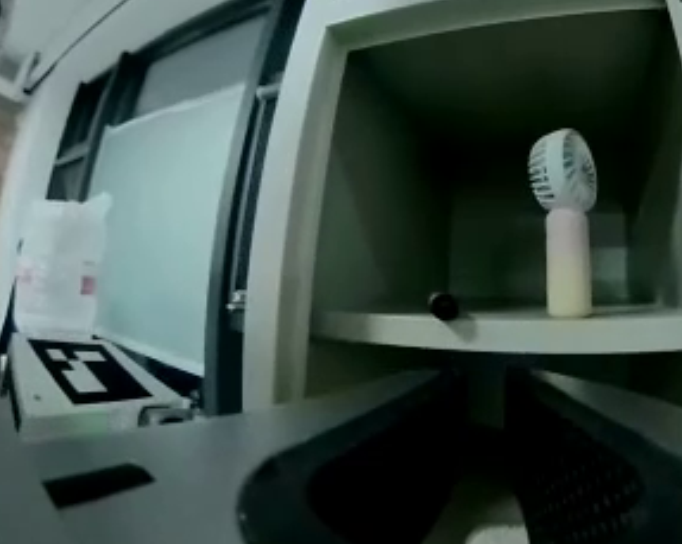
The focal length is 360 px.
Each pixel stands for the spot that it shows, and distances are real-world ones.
| Distance (the point at (466, 336), the point at (409, 248)) | 0.226m |
| distance camera to the fan located at (564, 214) | 0.199m |
| closer to viewer the point at (409, 248) vs the point at (616, 32) | the point at (616, 32) |
| the point at (566, 262) z distance from camera | 0.199m |
| nearer of the point at (664, 205) and the point at (464, 105) | the point at (664, 205) |
